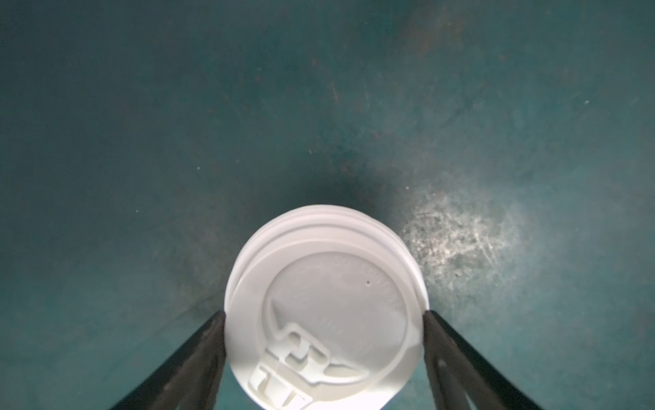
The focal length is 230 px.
1. How much is the distance from point (239, 105) to the white lid at (330, 269)? Use a full sentence.
A string stretched from point (239, 105) to the white lid at (330, 269) would measure 2.7 in.
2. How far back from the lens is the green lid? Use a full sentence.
This image doesn't seem to have a green lid in it.
